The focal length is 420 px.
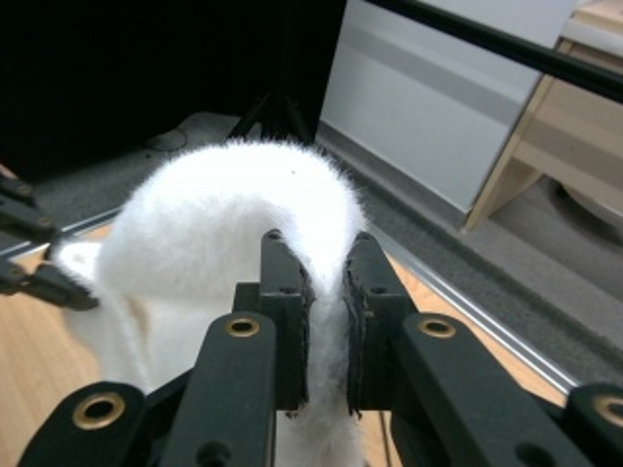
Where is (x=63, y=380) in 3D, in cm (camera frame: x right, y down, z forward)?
(-22.7, 13.5, 36.9)

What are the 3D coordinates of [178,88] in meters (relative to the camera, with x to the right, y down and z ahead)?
(-0.508, -0.552, 1.570)

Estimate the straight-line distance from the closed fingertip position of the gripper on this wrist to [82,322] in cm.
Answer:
18.7

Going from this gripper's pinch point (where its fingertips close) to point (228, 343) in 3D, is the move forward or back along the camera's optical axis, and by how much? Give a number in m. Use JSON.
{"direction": "back", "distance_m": 0.048}

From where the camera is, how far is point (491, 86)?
1.285 meters

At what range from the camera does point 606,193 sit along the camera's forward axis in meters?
1.207

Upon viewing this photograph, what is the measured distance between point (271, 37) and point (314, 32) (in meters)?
0.158

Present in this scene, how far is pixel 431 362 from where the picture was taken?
0.062 m

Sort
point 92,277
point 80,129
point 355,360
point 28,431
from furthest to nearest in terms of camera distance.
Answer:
point 80,129, point 28,431, point 92,277, point 355,360

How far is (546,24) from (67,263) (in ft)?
4.102

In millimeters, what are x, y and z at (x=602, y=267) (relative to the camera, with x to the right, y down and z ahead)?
(985, 115, 1507)

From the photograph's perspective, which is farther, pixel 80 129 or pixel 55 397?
pixel 80 129

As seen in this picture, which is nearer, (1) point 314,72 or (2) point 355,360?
(2) point 355,360

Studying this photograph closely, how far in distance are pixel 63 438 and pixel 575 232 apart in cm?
187.3

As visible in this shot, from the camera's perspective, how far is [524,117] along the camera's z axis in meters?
1.263

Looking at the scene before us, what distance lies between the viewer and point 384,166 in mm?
1689

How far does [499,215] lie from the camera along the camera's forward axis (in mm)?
1647

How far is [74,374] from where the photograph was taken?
1.229 feet

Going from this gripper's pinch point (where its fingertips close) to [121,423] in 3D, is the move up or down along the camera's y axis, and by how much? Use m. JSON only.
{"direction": "down", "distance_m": 0.017}

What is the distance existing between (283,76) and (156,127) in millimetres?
540

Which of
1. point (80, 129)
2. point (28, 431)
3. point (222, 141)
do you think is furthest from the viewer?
point (222, 141)

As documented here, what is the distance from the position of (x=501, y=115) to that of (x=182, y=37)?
3.542 ft

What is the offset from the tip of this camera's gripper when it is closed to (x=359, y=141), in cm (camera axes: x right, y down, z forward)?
(19.1, -38.4, 163.4)

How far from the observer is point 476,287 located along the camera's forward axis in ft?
4.514

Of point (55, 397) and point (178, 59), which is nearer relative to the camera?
point (55, 397)

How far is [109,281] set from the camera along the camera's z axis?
21.0cm
